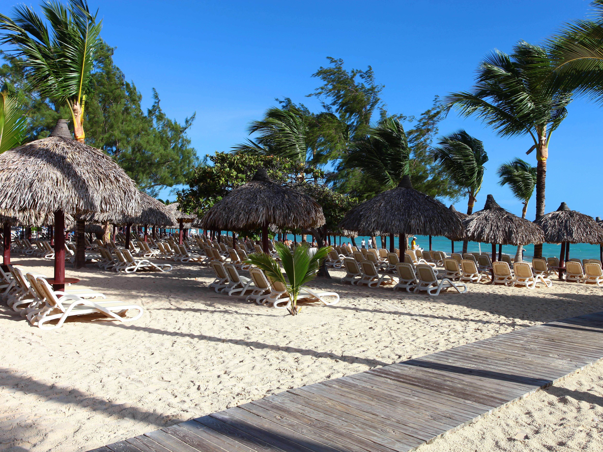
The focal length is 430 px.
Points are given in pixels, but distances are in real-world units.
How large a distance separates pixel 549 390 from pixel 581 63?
243 inches

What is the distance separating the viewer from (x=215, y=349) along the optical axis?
16.1 feet

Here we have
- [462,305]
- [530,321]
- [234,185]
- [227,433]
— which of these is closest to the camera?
[227,433]

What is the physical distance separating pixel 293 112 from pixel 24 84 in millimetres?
17302

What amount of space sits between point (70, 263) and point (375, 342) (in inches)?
536

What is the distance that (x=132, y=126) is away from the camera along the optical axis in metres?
23.2

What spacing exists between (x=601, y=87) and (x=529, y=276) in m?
5.45

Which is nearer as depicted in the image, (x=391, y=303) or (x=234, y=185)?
(x=391, y=303)

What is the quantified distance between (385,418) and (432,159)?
19.8 meters

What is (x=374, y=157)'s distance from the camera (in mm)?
17147

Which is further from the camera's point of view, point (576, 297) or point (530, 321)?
point (576, 297)

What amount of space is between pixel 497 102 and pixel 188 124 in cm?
2003

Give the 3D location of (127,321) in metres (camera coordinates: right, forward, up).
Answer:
(-2.50, 6.18, -1.37)

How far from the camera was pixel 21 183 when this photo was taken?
653 centimetres

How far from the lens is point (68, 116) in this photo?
70.8 ft

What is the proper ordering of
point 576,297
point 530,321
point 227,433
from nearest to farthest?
1. point 227,433
2. point 530,321
3. point 576,297

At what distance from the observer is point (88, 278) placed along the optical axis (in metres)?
11.4

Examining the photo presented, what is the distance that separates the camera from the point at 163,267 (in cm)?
1468

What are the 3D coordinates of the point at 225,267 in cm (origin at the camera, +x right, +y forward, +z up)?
(-159, 905, -87)

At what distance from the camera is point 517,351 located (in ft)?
15.2

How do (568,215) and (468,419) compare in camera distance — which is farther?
(568,215)

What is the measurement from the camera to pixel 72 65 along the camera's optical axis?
10627 millimetres

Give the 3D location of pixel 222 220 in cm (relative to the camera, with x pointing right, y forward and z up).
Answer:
(-189, 1026, 13)
